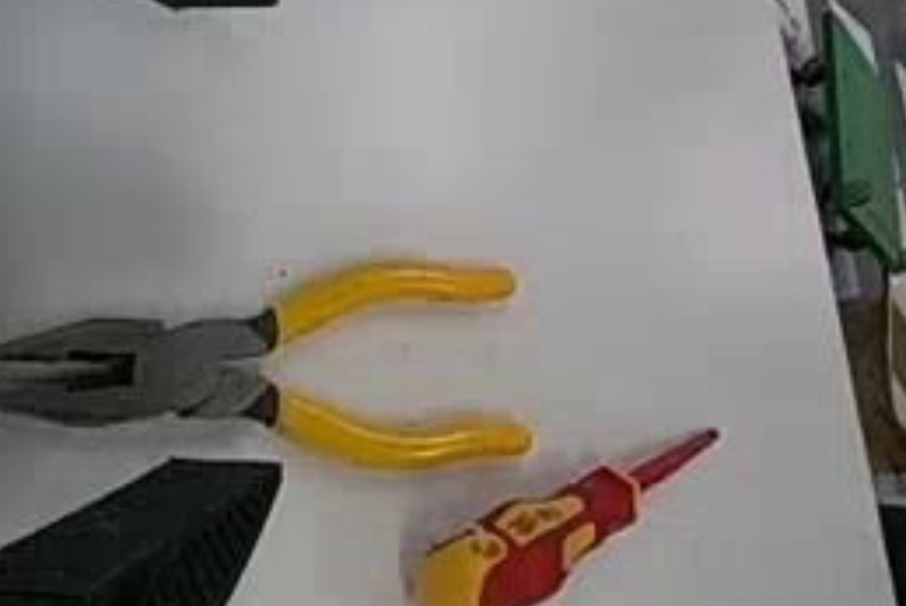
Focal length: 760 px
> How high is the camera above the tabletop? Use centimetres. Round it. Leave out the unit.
20
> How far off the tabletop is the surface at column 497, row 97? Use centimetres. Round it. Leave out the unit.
0
